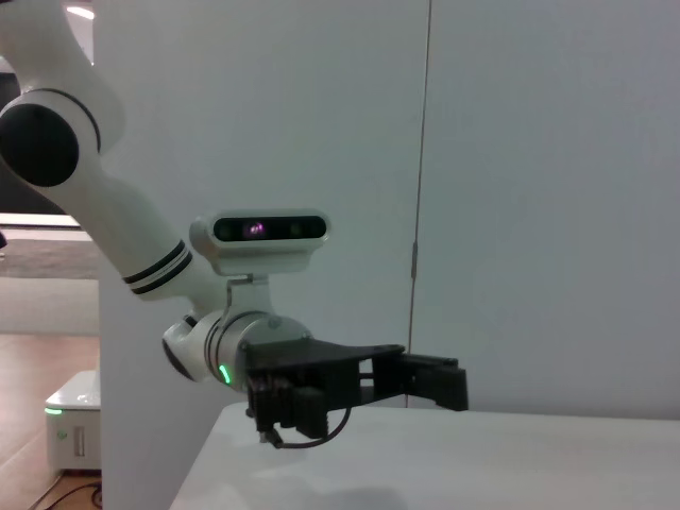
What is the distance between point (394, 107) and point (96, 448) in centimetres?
170.3

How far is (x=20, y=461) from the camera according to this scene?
2.112 m

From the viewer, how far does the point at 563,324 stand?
783mm

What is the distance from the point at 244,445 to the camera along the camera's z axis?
0.649m

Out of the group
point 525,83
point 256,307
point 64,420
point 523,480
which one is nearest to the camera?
point 256,307

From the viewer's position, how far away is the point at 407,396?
2.671ft

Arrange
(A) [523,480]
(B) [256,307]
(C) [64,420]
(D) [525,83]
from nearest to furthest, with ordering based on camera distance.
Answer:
(B) [256,307]
(A) [523,480]
(D) [525,83]
(C) [64,420]

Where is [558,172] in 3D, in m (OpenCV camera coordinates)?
(0.247, -0.099, 0.757)

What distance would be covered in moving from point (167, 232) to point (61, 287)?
3686 mm

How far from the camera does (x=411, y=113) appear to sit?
0.750 meters

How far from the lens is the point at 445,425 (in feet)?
2.441

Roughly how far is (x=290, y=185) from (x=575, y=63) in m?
0.355

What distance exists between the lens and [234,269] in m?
0.497

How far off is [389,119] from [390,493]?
411 millimetres

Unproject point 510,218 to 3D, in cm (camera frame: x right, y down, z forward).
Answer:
(19.4, -4.6, 76.6)

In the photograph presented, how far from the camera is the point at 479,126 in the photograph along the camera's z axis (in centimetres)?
75.1

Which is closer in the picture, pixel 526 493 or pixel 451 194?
pixel 526 493

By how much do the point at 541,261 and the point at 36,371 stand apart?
2.789 m

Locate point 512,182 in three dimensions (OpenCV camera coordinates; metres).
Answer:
(0.195, -0.088, 0.760)

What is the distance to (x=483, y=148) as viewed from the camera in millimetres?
754

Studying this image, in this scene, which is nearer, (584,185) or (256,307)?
(256,307)

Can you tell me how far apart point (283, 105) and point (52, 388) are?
8.033 ft

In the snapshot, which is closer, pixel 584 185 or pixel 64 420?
pixel 584 185
